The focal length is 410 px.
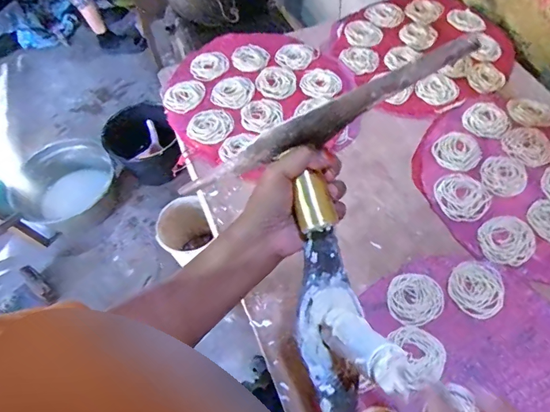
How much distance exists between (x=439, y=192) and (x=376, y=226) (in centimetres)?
11.8

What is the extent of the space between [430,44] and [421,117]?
191mm

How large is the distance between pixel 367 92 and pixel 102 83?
7.845 feet

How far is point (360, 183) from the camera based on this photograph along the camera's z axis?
0.646 m

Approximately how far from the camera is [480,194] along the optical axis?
620 millimetres

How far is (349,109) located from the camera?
0.325 metres

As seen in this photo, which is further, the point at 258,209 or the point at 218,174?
the point at 218,174

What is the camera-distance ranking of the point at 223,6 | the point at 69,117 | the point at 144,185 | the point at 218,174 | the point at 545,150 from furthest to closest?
1. the point at 69,117
2. the point at 144,185
3. the point at 223,6
4. the point at 545,150
5. the point at 218,174

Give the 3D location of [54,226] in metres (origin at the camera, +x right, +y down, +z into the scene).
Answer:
(-0.919, 0.087, 1.723)

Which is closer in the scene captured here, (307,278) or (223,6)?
(307,278)

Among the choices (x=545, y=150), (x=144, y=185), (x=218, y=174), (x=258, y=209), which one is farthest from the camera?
(x=144, y=185)

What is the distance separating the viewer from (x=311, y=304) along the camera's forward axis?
1.232 ft

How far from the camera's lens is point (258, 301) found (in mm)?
565

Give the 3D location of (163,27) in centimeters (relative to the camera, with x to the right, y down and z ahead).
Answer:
(-44.2, -71.3, 165.4)

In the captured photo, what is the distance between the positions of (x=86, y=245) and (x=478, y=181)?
1.674 m

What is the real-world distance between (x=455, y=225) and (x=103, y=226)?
157.2cm

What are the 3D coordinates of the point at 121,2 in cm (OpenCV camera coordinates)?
(-91.3, -121.4, 247.7)

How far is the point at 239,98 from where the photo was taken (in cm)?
76.2

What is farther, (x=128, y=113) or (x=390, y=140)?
(x=128, y=113)

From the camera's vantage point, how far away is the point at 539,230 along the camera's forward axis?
1.914ft

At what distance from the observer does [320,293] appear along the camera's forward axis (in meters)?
0.377

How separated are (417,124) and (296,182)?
0.445 m

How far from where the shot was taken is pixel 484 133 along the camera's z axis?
0.684 metres
